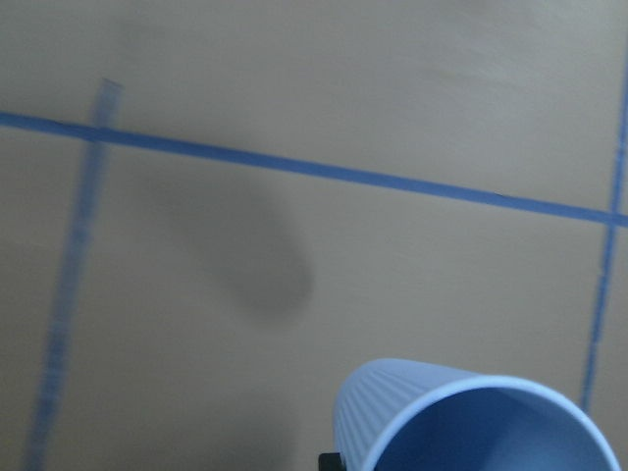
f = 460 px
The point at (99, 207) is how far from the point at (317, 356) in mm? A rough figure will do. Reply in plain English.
Roughly 185 mm.

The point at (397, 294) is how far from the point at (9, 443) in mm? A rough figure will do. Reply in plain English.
Roughly 286 mm.

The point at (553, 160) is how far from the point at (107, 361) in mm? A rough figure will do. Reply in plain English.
Roughly 366 mm.

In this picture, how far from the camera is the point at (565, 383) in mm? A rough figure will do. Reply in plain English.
Close to 361 mm.

